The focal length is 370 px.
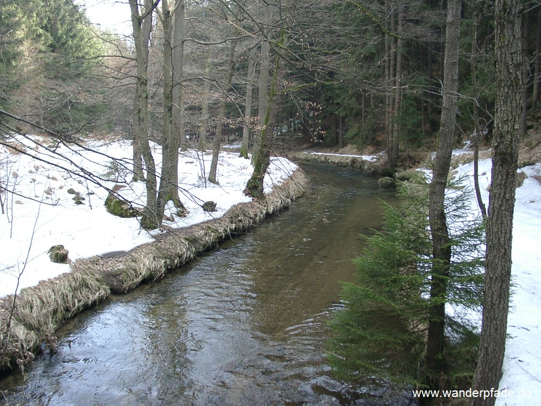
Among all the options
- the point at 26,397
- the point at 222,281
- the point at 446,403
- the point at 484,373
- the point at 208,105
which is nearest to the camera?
the point at 484,373

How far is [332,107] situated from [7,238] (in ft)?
98.0

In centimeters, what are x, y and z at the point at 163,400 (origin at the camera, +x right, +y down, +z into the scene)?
(-117, 216, 405)

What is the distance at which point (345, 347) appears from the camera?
384 centimetres

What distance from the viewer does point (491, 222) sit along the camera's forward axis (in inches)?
110

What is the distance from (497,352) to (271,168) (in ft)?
44.7

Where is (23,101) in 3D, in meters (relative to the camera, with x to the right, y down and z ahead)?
(-4.73, -1.94, 7.11)

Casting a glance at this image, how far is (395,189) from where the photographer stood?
17.7 m

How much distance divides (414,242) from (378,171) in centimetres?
1921

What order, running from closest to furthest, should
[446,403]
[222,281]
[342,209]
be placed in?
[446,403] → [222,281] → [342,209]

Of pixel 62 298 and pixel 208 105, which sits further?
pixel 208 105

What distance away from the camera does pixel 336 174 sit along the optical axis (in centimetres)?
2228

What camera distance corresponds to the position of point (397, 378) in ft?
11.5

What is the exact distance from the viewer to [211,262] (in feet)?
27.7

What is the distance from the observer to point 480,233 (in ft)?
12.0

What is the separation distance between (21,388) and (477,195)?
7.87 meters

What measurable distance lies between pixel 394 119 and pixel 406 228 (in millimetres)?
18562

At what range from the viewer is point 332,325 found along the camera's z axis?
401cm

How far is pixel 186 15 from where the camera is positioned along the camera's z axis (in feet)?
39.6

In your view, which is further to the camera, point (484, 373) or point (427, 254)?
point (427, 254)

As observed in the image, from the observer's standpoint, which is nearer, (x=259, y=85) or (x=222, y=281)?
(x=222, y=281)

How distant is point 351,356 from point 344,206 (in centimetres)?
1046

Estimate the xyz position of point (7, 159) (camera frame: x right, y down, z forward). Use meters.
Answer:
(-6.12, -1.02, 8.62)
